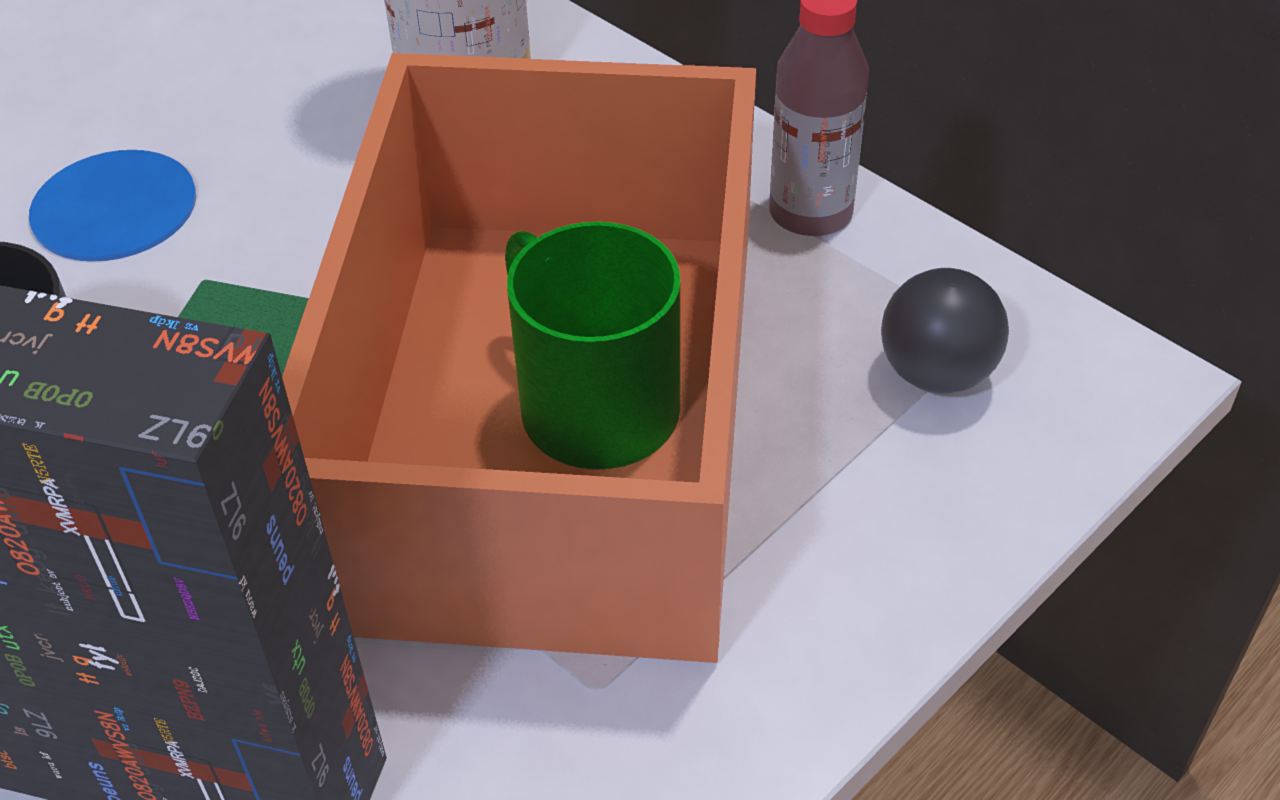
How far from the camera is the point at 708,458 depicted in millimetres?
660

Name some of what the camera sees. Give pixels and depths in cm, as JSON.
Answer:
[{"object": "coaster", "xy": [112, 205], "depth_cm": 95.8}, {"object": "ball", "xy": [945, 330], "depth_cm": 79.6}]

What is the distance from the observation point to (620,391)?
767mm

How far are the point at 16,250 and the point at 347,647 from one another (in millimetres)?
301

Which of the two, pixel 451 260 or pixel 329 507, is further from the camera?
pixel 451 260

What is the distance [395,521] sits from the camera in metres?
0.674

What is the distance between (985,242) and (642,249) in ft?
0.801

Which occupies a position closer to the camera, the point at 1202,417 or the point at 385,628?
the point at 385,628

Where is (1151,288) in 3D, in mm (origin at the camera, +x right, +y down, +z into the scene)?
(401, -87, 1225)

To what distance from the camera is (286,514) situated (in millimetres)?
541

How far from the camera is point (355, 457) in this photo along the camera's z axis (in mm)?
790

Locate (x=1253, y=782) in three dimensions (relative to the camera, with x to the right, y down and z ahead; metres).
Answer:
(0.612, 0.382, 1.558)

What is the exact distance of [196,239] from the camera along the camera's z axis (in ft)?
3.089

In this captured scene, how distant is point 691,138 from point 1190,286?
514 millimetres

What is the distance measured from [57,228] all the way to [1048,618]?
3.392ft

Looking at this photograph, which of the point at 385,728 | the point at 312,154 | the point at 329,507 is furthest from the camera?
the point at 312,154

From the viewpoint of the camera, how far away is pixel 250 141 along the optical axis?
100.4cm

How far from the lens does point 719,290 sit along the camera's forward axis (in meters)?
0.728
